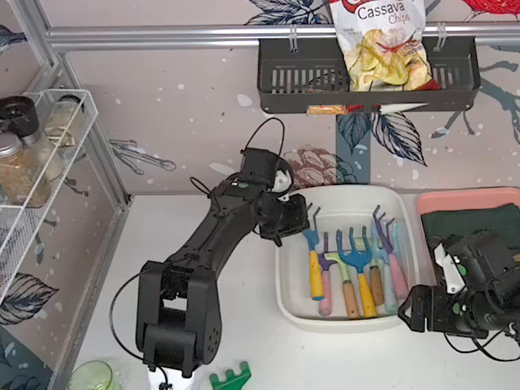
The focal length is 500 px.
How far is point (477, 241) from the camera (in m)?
0.608
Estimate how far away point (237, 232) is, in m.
0.737
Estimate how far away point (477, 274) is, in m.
0.623
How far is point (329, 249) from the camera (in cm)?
111.7
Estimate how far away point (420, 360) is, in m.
0.946
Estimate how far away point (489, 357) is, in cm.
67.8
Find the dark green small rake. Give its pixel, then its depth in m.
(233, 383), 0.921 m
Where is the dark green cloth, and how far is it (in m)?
(485, 228), 1.150 m
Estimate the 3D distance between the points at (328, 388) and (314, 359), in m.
0.070
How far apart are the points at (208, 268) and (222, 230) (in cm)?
8.4
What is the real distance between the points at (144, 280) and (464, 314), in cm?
41.5
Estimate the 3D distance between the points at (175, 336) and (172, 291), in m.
0.062
